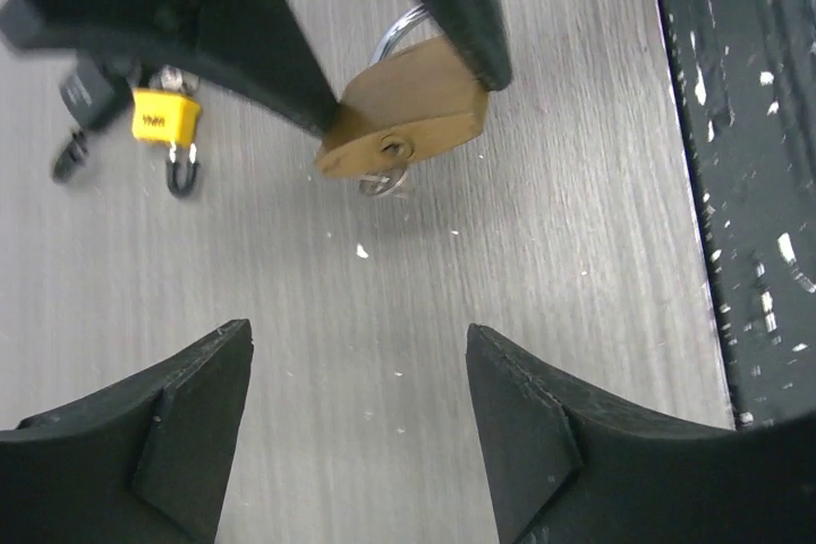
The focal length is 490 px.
1. To approach the small yellow padlock at [167, 110] from its side facing away from the gripper, should you come in from the right or left, in the camera's view?
Left.
2. Suppose two grippers wait at opposite side edges of the image. Which one, right or left, has the shorter reach to the small yellow padlock at [167, 110]?
Left.
